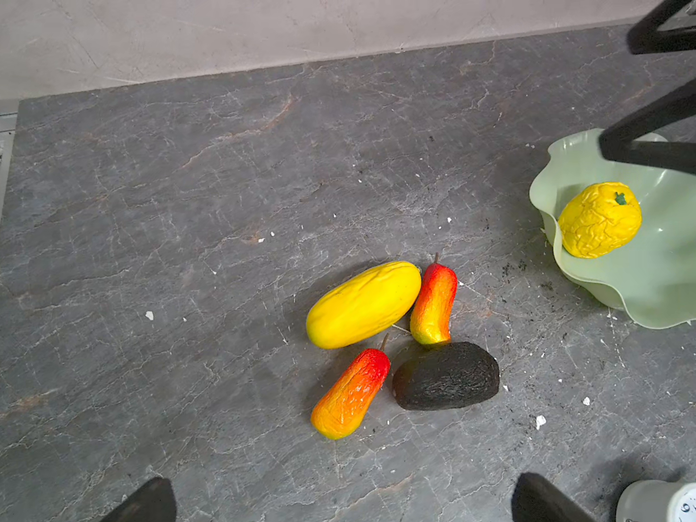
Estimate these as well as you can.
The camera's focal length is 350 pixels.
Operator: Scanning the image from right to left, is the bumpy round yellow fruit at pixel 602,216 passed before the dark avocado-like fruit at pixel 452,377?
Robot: Yes
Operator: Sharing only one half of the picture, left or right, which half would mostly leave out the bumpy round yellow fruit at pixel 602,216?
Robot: Left
